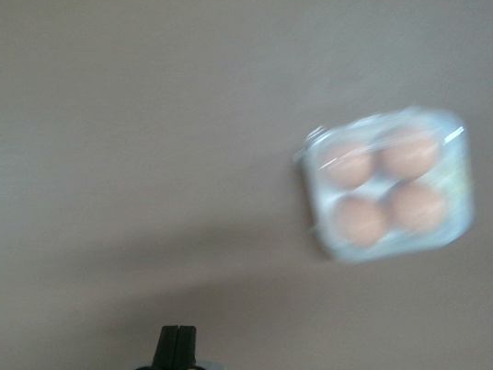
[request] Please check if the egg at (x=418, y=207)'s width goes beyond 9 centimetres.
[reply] No
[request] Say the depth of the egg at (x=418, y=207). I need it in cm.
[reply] ~26.5 centimetres
